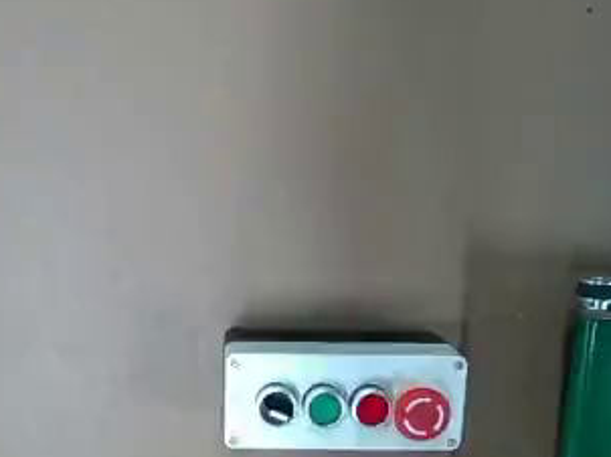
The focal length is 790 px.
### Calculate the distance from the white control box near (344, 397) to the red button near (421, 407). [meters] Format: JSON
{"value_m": 0.053}

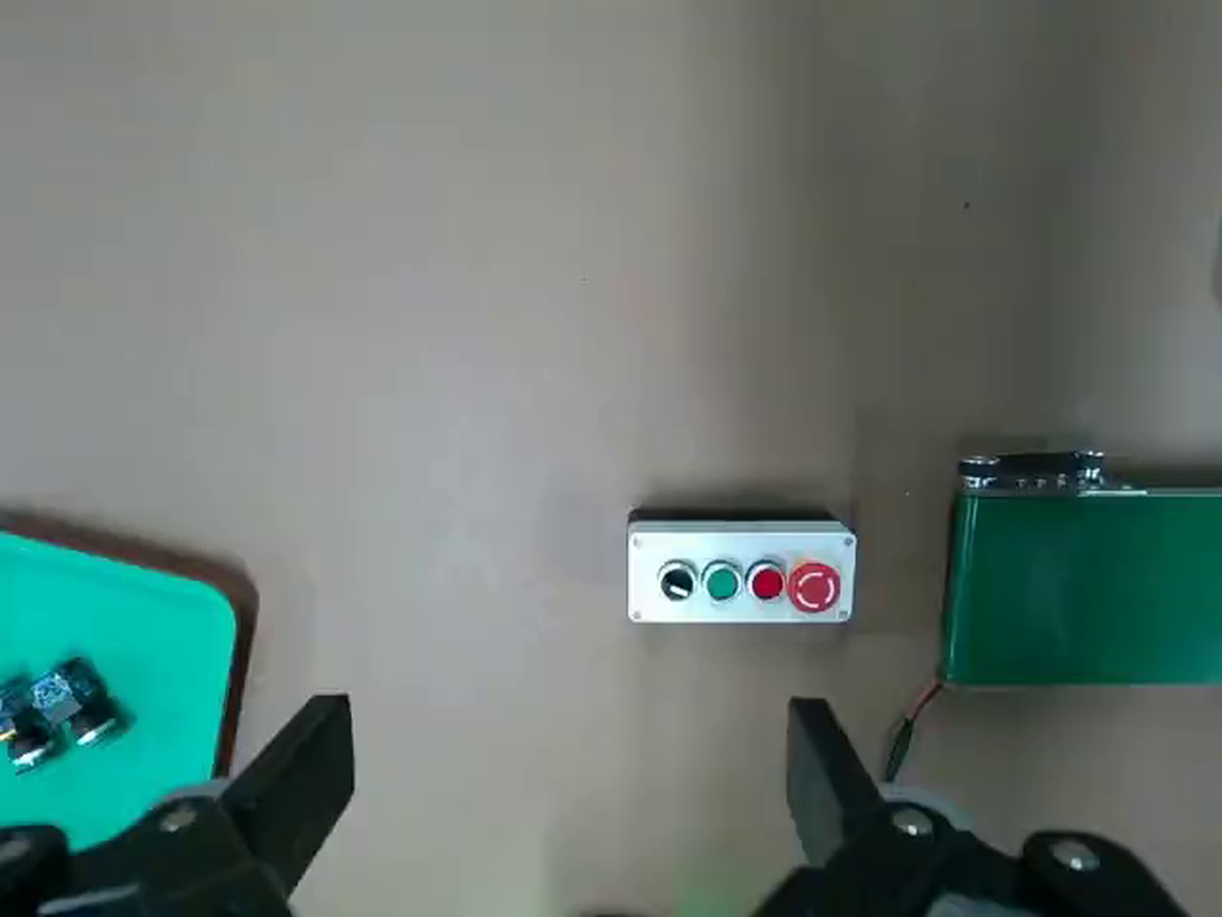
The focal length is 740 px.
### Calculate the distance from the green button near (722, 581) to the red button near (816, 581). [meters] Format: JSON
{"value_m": 0.068}

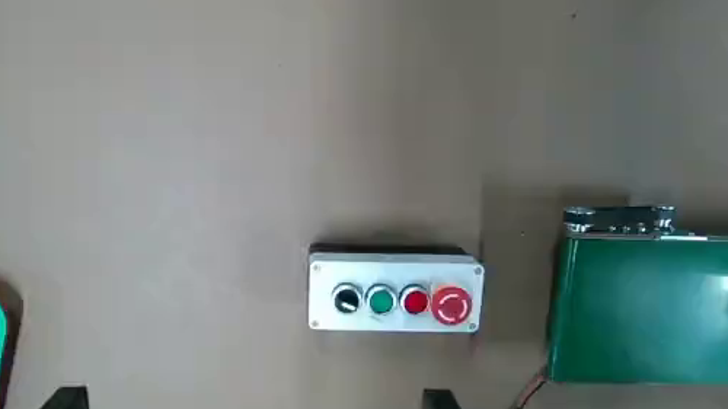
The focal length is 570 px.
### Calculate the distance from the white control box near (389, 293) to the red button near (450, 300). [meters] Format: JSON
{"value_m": 0.058}

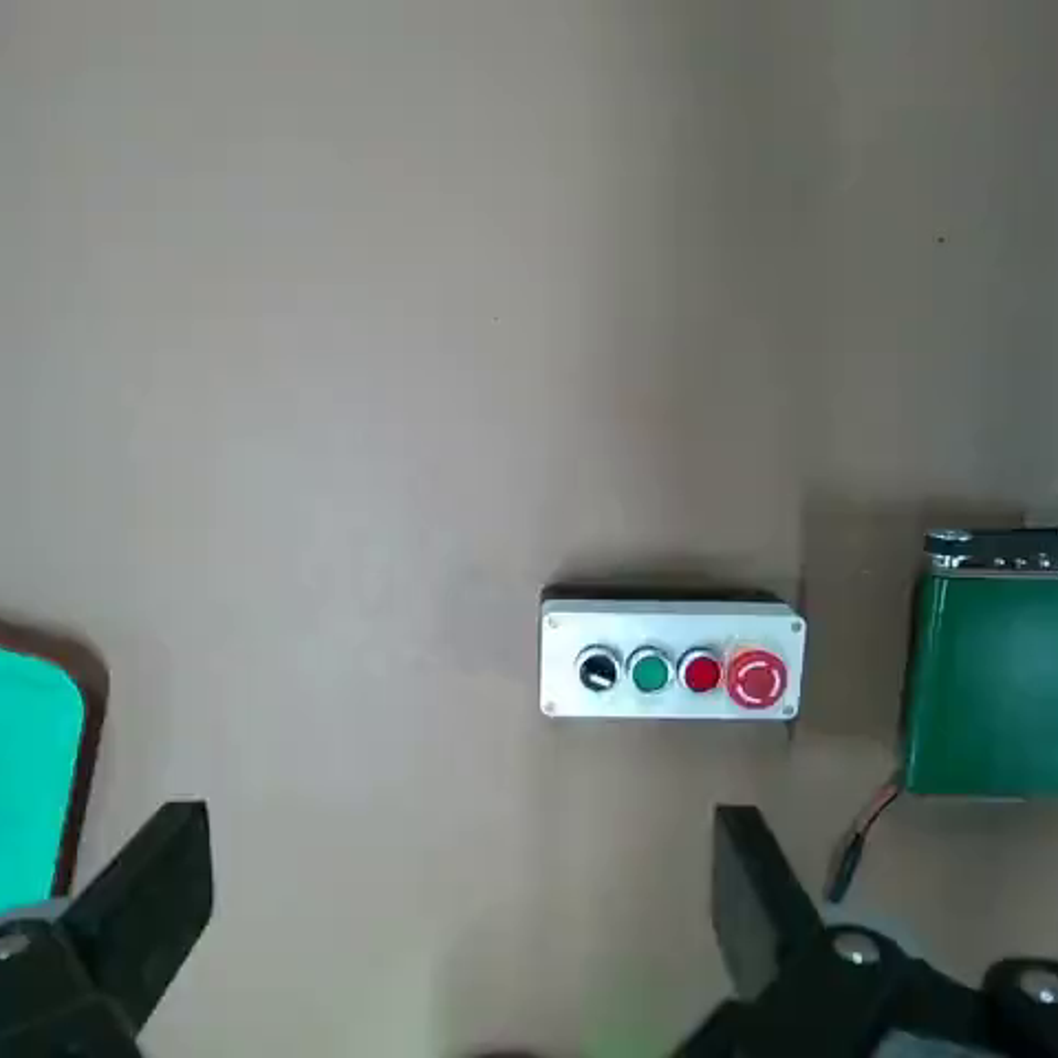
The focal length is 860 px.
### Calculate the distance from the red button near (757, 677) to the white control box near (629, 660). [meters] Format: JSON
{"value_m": 0.081}

